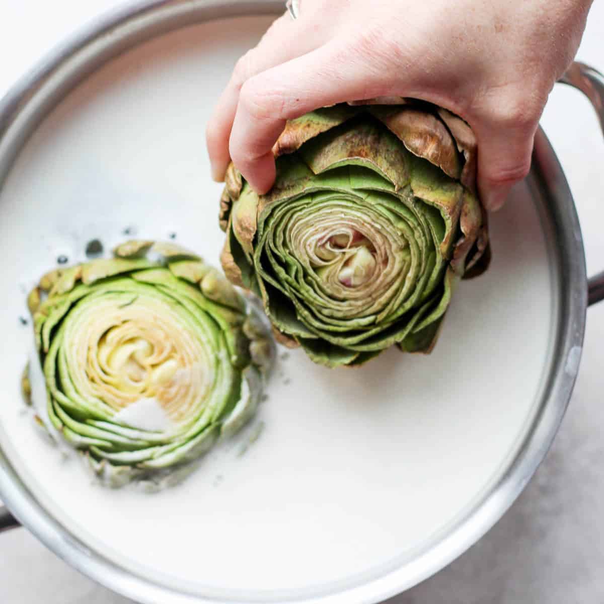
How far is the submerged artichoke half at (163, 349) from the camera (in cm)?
50.9
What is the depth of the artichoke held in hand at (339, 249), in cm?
46.2
